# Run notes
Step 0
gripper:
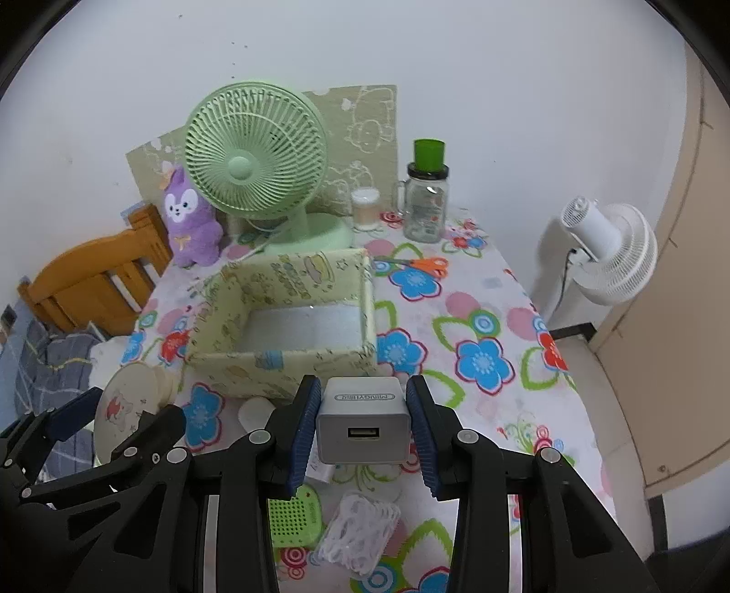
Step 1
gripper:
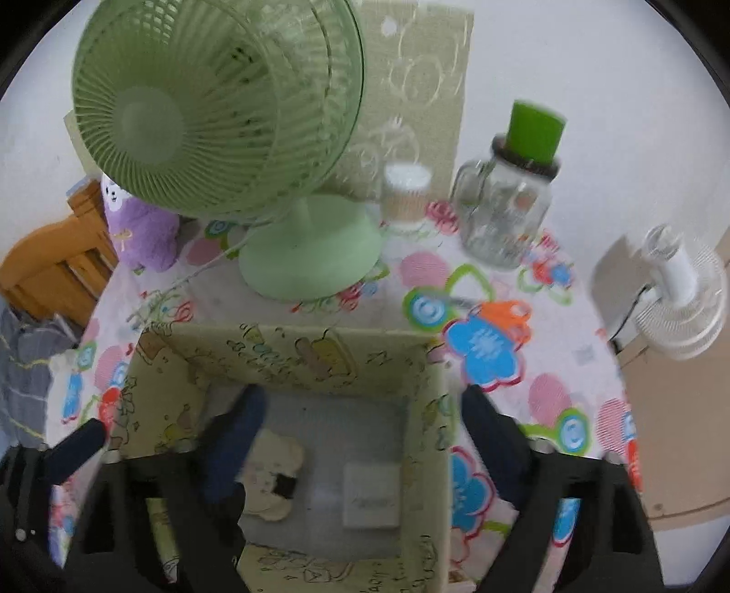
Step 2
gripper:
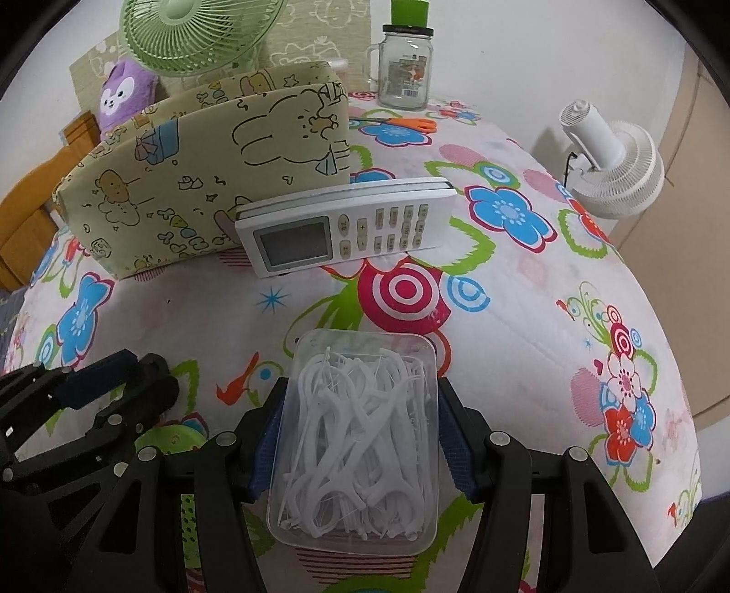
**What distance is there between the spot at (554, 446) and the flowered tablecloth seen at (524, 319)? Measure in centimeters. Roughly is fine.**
7 cm

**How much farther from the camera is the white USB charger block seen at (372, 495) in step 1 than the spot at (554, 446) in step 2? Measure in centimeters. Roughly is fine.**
5 cm

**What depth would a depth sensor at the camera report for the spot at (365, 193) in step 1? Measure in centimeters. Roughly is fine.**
38 cm

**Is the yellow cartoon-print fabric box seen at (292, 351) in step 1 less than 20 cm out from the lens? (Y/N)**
Y

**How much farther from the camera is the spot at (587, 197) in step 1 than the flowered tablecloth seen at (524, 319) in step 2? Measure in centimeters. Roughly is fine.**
21 cm

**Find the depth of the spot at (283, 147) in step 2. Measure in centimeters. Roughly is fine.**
12 cm

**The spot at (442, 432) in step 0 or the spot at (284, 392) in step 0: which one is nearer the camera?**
The spot at (442, 432) in step 0

